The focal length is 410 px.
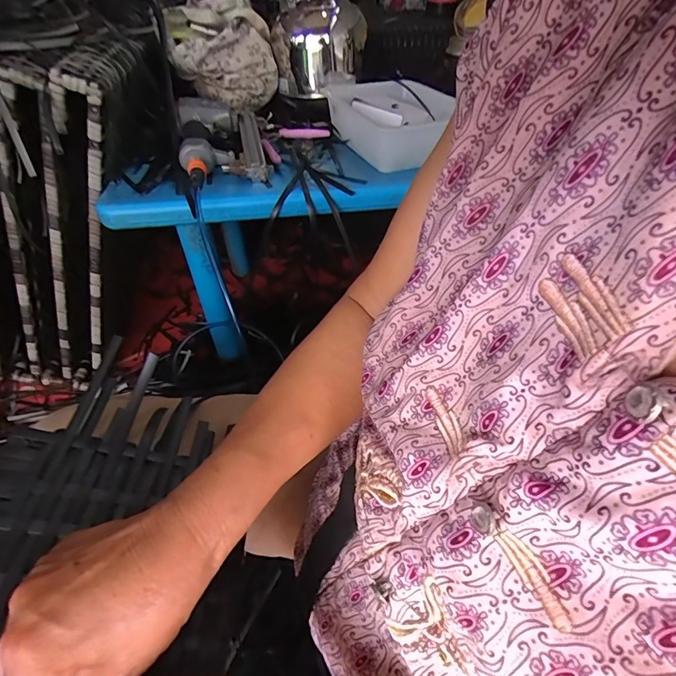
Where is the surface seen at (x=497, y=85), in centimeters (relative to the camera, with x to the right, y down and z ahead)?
(7.4, -11.7, 19.0)

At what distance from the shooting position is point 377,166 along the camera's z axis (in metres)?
0.68

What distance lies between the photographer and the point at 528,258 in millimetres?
166

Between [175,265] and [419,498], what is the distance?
145.2 centimetres

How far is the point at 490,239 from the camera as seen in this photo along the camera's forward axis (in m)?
0.20

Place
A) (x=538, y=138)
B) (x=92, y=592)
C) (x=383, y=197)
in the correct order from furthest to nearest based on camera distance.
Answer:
(x=383, y=197) > (x=92, y=592) > (x=538, y=138)

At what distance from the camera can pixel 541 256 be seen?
0.16m

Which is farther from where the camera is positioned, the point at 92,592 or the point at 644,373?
the point at 92,592

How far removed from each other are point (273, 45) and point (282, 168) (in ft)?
1.02

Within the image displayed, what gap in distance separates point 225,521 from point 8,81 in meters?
0.73

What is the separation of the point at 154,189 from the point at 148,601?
0.62 meters

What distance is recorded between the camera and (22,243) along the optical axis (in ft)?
2.46

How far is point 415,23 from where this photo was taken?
1031mm

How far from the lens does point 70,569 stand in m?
0.21

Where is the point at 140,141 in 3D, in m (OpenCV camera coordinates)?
(-0.362, -0.359, 0.752)

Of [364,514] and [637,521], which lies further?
[364,514]

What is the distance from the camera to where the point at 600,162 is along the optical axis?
0.470 ft

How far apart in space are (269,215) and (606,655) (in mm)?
625

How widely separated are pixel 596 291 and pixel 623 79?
0.07m

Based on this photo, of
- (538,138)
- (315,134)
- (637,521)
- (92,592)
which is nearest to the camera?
(637,521)

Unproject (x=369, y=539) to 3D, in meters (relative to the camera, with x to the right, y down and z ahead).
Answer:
(0.017, 0.106, 0.215)

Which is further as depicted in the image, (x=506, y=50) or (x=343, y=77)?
(x=343, y=77)

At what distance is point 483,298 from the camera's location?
18.2cm
